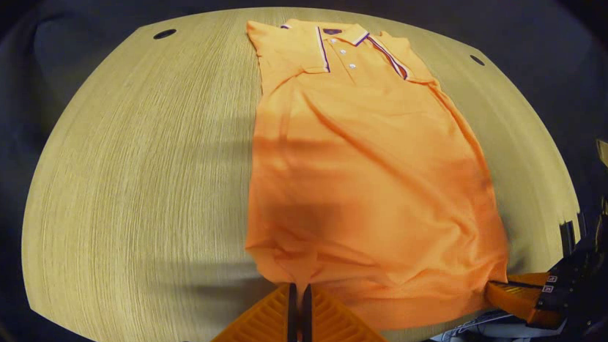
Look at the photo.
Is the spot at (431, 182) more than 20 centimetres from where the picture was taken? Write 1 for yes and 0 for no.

1

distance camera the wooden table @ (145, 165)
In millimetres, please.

234

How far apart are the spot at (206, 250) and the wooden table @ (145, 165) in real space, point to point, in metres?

0.141

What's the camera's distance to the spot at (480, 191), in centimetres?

25.1

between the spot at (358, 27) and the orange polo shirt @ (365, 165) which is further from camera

spot at (358, 27)

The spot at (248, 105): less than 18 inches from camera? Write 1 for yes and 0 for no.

1

